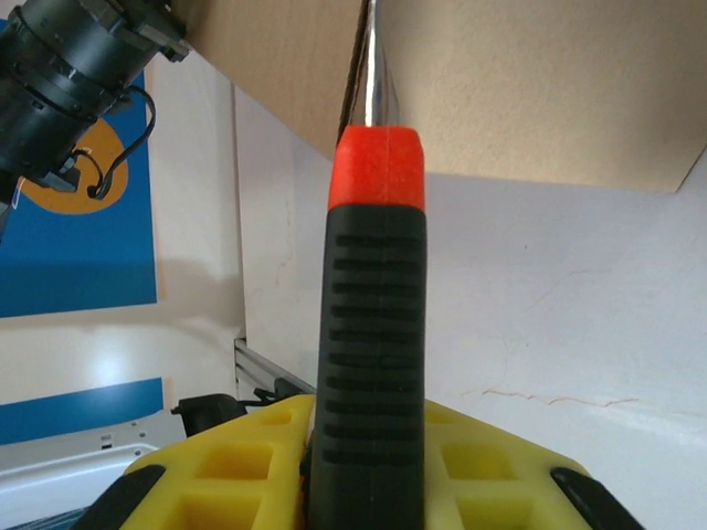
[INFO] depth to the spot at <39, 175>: 25 centimeters.
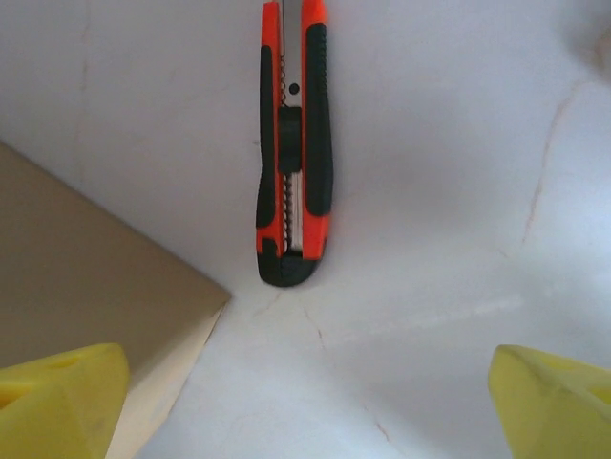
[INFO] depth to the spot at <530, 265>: 18 centimeters.
